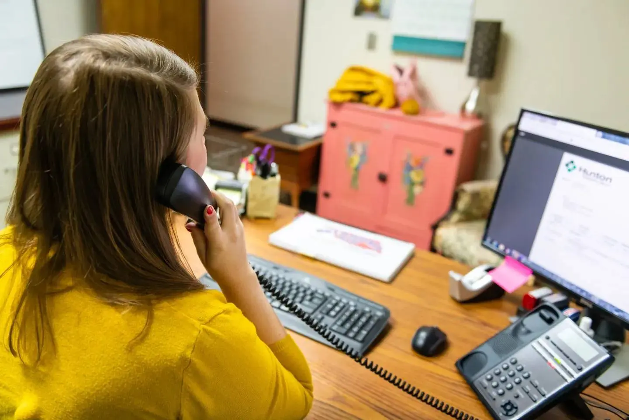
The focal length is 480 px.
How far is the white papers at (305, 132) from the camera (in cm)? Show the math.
Edge pixels: (281, 130), (324, 130)
True span parallel to the image plane ≈ 30.8 cm
Span in the image = 324 - 281 = 43 px
Depth = focal length · true span / span in the image = 480 · 30.8 / 43 = 343.8 cm
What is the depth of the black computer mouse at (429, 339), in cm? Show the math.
Edge pixels: (411, 342), (447, 341)
True span parallel to the image plane ≈ 7.6 cm
Span in the image = √((447 - 411)² + (342 - 341)²) = 36 px
Depth = focal length · true span / span in the image = 480 · 7.6 / 36 = 101.3 cm
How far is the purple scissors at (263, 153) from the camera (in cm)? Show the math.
Edge pixels: (251, 153), (274, 153)
True span parallel to the image plane ≈ 7.4 cm
Span in the image = 274 - 251 = 23 px
Depth = focal length · true span / span in the image = 480 · 7.4 / 23 = 154.4 cm
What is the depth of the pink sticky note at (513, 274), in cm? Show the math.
Edge pixels: (499, 286), (521, 263)
True span parallel to the image plane ≈ 7.7 cm
Span in the image = √((521 - 499)² + (286 - 263)²) = 32 px
Depth = focal length · true span / span in the image = 480 · 7.7 / 32 = 115.5 cm
